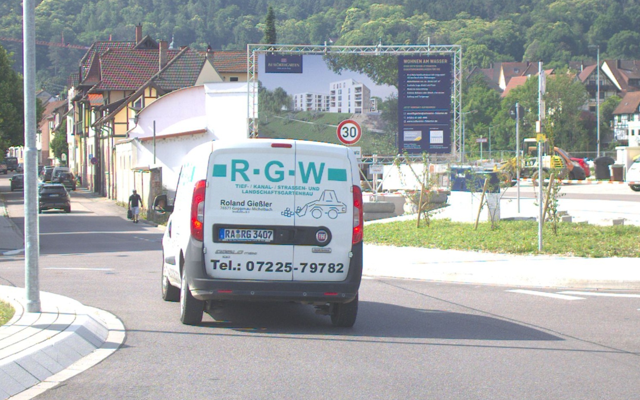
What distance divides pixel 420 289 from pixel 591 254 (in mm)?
5212

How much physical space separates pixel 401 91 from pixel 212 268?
3192cm

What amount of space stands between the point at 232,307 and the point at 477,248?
12378 millimetres

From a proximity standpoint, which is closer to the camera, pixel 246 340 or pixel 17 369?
pixel 17 369

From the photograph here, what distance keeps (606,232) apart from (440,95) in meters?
17.5

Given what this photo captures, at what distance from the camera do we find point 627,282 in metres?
20.1

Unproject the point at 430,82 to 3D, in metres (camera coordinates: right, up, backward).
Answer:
(3.40, 3.58, -45.30)

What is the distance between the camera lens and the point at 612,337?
48.6 feet

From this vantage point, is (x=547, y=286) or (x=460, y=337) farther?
(x=547, y=286)

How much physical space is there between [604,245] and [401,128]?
775 inches

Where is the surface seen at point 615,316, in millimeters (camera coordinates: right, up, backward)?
(3345, -1314, -16795)

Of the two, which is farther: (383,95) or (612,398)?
(383,95)

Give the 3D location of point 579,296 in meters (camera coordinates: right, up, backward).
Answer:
(3.38, -1.25, -19.33)

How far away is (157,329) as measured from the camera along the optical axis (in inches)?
555

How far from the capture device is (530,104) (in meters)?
36.9

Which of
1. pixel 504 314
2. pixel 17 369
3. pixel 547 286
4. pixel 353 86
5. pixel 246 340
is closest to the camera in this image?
pixel 17 369

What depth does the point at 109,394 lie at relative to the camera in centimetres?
984

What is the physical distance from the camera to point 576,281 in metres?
20.5

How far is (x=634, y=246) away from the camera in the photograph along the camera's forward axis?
25799mm

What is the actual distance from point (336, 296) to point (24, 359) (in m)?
3.91

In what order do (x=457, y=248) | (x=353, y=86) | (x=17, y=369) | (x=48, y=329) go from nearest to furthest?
(x=17, y=369) → (x=48, y=329) → (x=457, y=248) → (x=353, y=86)

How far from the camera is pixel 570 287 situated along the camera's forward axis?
20575 millimetres

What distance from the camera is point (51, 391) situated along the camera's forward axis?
395 inches
